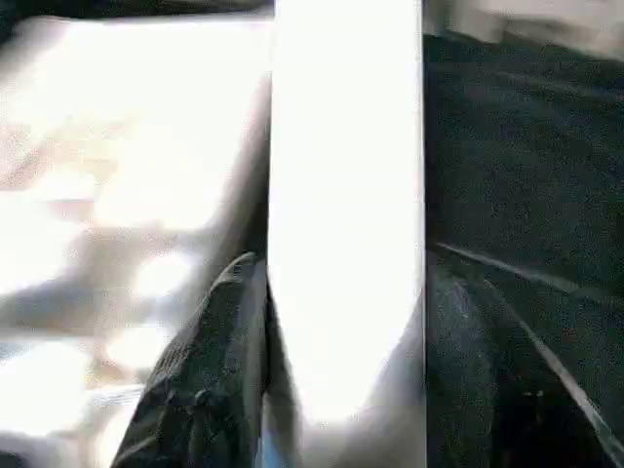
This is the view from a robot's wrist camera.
depth from camera for the tube at [346, 194]
(Unit: inches) Round it.
4 in
Tell me if the surface at [378, 122] is beyond 8 in from the camera.
A. Yes B. No
B
How far does the surface at [331, 110] lie from the point of view of this shot?
A. 2 in B. 10 in C. 6 in D. 4 in
D
For this image, is the surface at [382, 409] less than 7 in away from the camera?
A. No B. Yes
B
